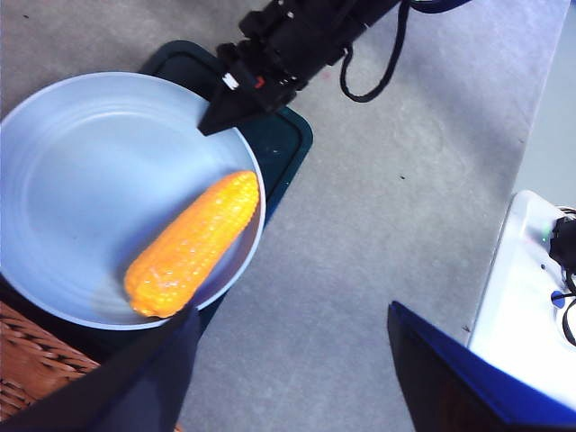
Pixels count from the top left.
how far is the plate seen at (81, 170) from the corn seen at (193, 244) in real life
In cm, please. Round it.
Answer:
11
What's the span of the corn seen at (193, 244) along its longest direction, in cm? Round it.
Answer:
13
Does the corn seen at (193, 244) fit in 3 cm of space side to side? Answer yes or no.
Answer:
No.
